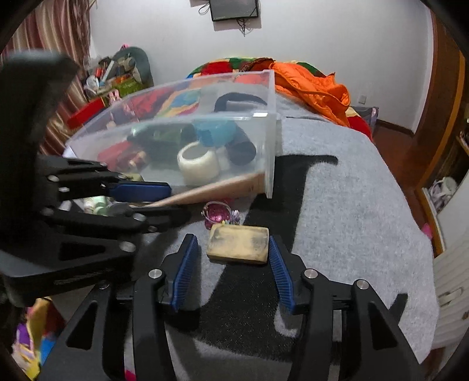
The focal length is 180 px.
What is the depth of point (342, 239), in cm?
11.8
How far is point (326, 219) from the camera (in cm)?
13.2
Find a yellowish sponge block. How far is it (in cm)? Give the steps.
Position in the image: (230, 242)
Endpoints: (236, 261), (239, 225)
Span in the image = sqrt((239 - 236)^2 + (261 - 225)^2) = 36 px
True span ≈ 2.4 cm
Distance from the camera = focal length * true span / span in the image = 180 * 2.4 / 36 = 12.0 cm
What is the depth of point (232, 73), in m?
0.214
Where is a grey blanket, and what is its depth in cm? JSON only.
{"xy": [357, 229], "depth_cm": 11.9}
